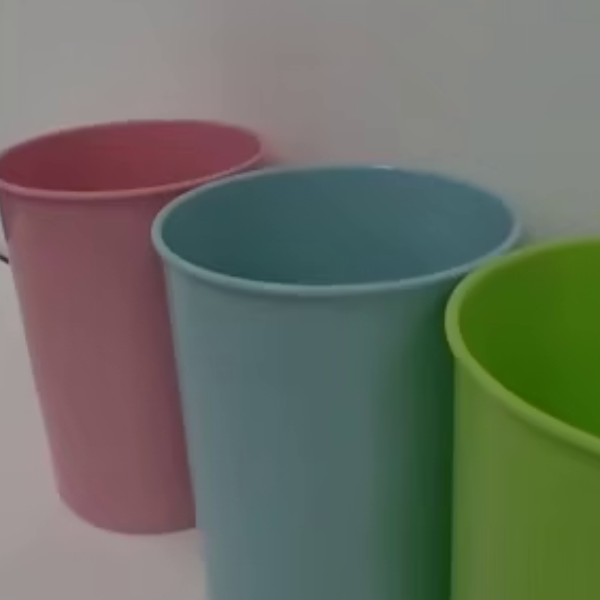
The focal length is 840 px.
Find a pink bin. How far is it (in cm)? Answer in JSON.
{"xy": [86, 271], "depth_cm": 43.7}
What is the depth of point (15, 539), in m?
0.508
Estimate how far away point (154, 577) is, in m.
0.476
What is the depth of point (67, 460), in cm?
51.3
